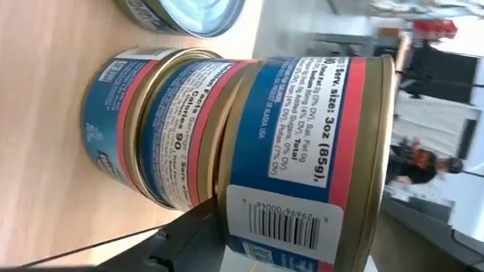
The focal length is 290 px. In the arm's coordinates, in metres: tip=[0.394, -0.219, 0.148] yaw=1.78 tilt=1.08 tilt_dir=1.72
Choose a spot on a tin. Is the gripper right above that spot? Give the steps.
Tin: pixel (304, 155)
Spot straight below the gripper: (105, 154)
Gap right in the image ≈ -0.012 m (measured parallel to the ground, though from here the point appears right of the landing spot)
Gap up in the image ≈ 0.027 m
Image right, in the arm's axes = (cos(yaw), sin(yaw)) = (cos(1.78), sin(1.78)) = (-0.208, 0.978)
Image up, in the arm's axes = (-sin(yaw), cos(yaw)) = (-0.978, -0.208)
Move = gap right · image right + gap up · image up = -0.012 · (-0.208, 0.978) + 0.027 · (-0.978, -0.208) = (-0.024, -0.017) m
New position = tip + move = (0.394, -0.219) + (-0.024, -0.017) = (0.370, -0.236) m
Length of the move = √((-0.024)² + (-0.017)²) = 0.029 m
Lined up (within 0.02 m)? 0.029 ≥ 0.02, so no
